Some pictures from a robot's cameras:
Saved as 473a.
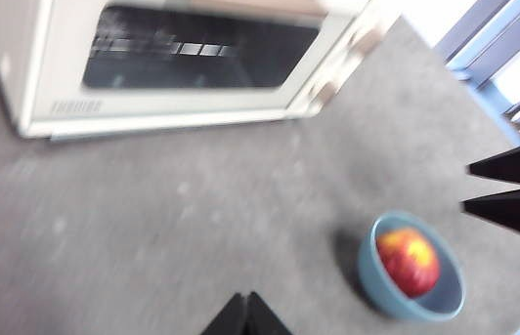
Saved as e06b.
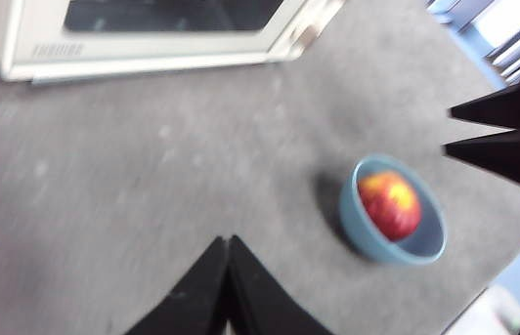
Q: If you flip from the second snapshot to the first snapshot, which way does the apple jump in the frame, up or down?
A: down
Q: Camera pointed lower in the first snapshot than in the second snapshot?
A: no
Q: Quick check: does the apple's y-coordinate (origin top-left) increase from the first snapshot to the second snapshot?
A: no
